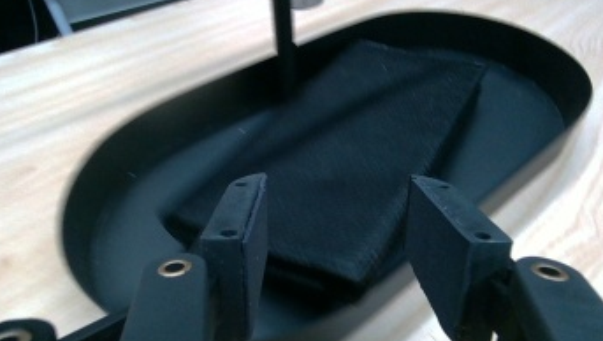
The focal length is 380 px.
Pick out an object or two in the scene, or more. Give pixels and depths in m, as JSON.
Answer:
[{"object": "tray", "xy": [90, 211], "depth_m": 0.177}, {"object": "thin black post", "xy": [280, 27], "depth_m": 0.220}, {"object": "cloth", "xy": [357, 150], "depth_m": 0.192}]

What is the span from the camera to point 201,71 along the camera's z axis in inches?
11.75

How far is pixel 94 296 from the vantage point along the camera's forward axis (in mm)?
152

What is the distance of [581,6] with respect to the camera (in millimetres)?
362

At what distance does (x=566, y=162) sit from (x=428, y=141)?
0.277ft

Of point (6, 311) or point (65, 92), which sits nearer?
point (6, 311)

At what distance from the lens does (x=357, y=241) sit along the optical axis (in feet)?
0.50

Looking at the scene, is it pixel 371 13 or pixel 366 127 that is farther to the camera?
pixel 371 13

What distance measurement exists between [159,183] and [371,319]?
0.13 meters

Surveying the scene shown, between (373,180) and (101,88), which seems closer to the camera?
(373,180)

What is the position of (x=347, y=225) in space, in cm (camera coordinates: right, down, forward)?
(1.9, 2.3, 15.8)

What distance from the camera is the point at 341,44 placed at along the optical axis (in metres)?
0.27

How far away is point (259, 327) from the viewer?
153mm

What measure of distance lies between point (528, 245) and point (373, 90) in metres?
0.12

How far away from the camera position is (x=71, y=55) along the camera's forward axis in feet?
1.06

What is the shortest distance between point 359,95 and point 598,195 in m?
0.13

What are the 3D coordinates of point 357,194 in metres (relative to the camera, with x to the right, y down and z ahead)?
(0.025, 0.011, 0.171)

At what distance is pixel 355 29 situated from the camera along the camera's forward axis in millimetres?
274
